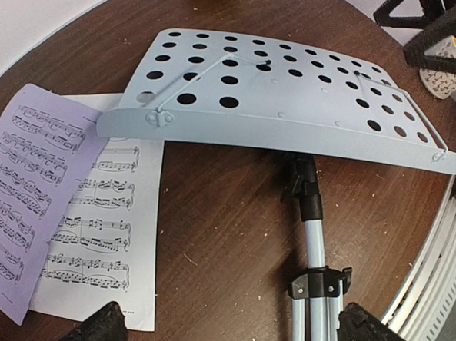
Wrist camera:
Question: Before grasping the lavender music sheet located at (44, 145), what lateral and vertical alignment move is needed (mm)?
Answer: Left: 256 millimetres, up: 20 millimetres

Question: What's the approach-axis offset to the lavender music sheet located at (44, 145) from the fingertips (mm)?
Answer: About 220 millimetres

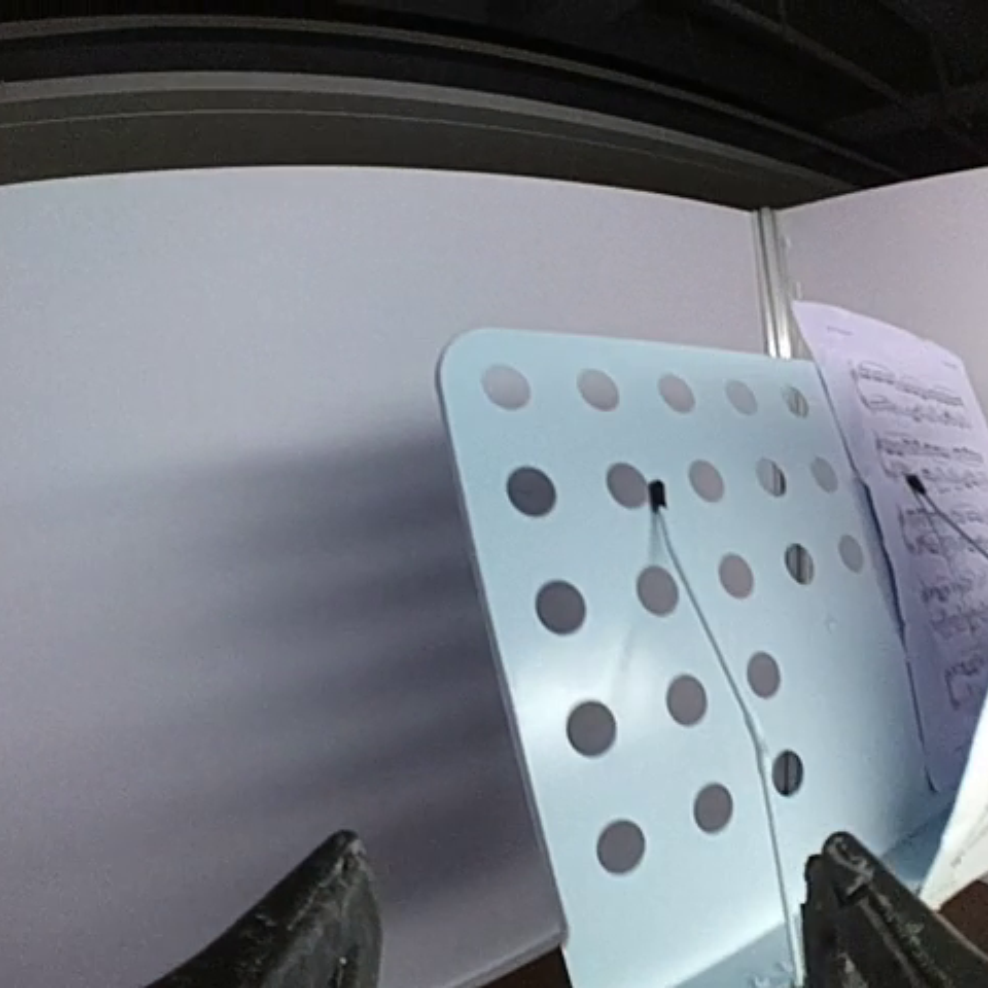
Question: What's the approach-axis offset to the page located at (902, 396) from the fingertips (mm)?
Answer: About 339 millimetres

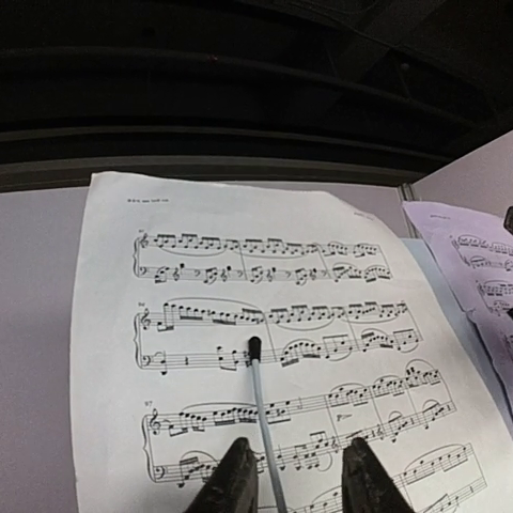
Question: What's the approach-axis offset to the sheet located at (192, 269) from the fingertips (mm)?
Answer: About 95 millimetres

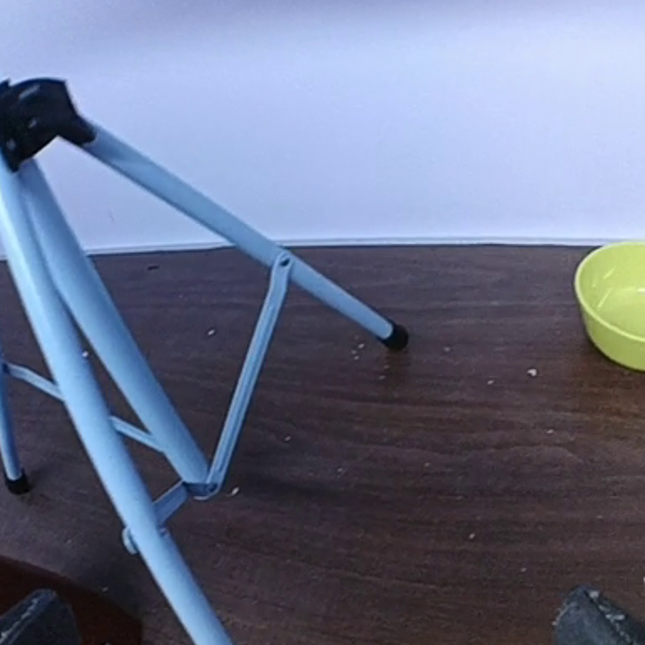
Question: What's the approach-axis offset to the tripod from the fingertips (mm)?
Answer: About 126 millimetres

